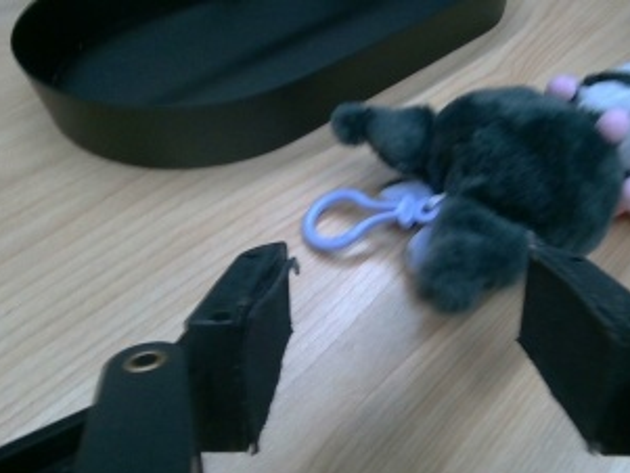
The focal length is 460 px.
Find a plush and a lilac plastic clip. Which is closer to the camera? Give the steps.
Plush: pixel (513, 151), depth ≈ 13.7 cm
Lilac plastic clip: pixel (405, 204), depth ≈ 16.1 cm
Comparison: 13.7 < 16.1
Closer to the camera: plush
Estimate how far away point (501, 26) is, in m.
0.28
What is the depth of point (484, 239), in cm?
12.7
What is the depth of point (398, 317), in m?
0.15
